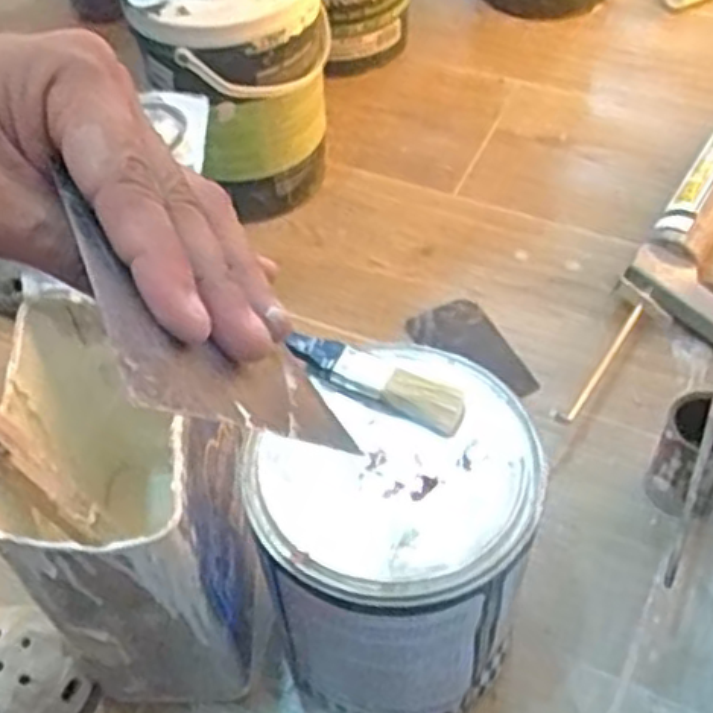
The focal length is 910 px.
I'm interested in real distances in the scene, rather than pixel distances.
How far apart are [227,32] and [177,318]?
0.574 metres

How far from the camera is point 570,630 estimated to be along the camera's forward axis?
637 millimetres

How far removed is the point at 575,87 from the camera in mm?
1029

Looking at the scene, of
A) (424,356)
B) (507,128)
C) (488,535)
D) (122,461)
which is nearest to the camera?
(488,535)

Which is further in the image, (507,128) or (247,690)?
(507,128)

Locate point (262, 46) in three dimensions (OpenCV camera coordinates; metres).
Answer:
(-0.079, -0.258, 0.757)

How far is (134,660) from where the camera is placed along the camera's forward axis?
535 mm

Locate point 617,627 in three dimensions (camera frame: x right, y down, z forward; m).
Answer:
(0.182, 0.189, 0.636)

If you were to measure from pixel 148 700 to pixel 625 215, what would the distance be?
605mm

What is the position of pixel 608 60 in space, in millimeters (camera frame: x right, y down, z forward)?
(286, -337, 1052)

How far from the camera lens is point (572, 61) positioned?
1052mm

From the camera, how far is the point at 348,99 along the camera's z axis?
103.3 centimetres

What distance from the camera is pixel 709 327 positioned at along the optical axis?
0.766 metres

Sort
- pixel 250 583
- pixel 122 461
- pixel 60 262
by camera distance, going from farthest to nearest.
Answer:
pixel 122 461
pixel 250 583
pixel 60 262

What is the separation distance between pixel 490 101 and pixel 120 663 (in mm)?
737

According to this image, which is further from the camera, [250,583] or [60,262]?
[250,583]

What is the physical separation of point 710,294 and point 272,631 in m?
0.462

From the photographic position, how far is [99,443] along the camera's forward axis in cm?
64.5

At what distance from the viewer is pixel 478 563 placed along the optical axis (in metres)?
0.449

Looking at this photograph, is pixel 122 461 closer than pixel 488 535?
No

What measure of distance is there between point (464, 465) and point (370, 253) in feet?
1.402

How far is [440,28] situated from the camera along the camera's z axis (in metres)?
1.101

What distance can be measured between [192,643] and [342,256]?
18.26 inches
